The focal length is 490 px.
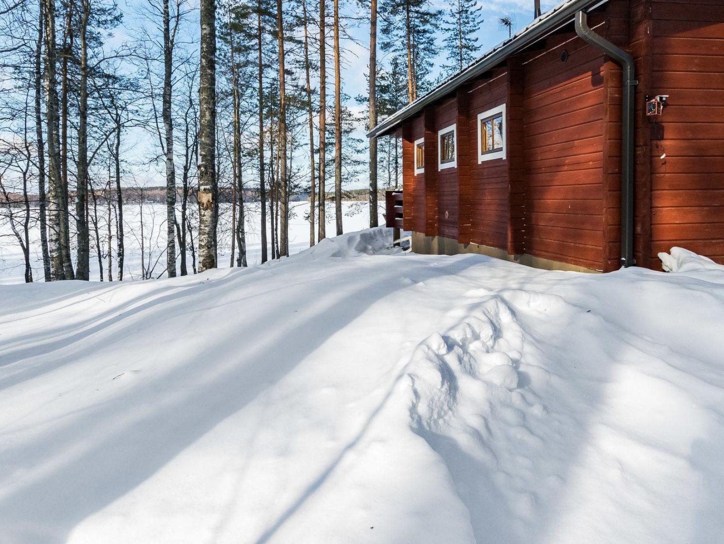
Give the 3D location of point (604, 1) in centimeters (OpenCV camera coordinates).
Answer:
(239, -267, 476)

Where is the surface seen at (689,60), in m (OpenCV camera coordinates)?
(3.44, -2.21, 5.07)

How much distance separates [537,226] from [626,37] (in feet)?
8.71

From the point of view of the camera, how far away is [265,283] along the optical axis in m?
4.96

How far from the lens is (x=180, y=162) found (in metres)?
21.1

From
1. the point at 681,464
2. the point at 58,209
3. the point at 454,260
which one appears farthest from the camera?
the point at 58,209

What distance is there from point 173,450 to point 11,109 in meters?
12.4

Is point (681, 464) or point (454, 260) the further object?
point (454, 260)

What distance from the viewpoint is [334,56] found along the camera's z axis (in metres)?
16.4

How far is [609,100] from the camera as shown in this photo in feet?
17.1

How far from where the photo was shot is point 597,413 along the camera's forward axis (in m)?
2.64

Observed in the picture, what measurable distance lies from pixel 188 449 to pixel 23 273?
33601mm

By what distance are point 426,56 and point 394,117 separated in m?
15.0

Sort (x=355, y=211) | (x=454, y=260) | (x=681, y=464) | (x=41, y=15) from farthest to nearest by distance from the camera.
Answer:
(x=355, y=211) → (x=41, y=15) → (x=454, y=260) → (x=681, y=464)

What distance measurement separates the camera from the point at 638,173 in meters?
5.15

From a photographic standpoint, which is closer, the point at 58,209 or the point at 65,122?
the point at 58,209

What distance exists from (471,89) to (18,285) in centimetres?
874

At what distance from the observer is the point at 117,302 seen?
656cm

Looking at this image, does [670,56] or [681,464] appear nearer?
[681,464]

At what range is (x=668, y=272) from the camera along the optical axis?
5013 millimetres

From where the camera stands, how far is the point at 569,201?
20.2 feet

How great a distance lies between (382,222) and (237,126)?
10.9 metres

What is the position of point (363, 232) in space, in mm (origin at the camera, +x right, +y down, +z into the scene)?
(55, -1365, 16793)
